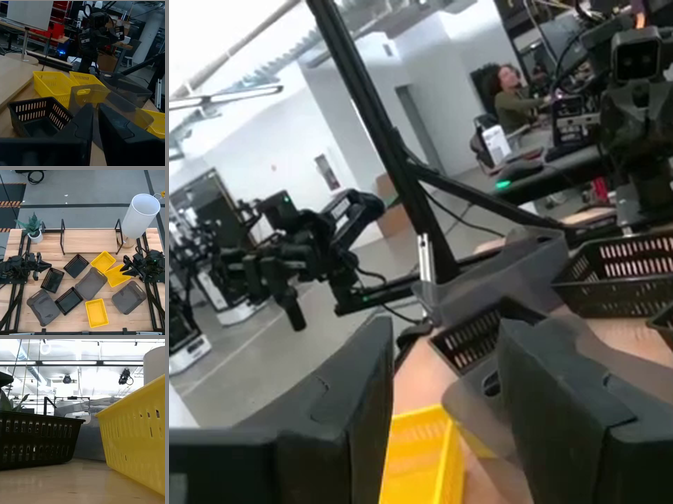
Q: How far forward until the jaws are level with the yellow basket at 417,450? (in centimeters) Just the number.
A: 22.0
Q: vertical gripper-frame offset to the yellow basket at 417,450? (in centimeters)
A: down 24.7
Q: In the left-right direction, how far is the yellow basket at 417,450 from the fingers? (in centimeters)
A: left 0.2
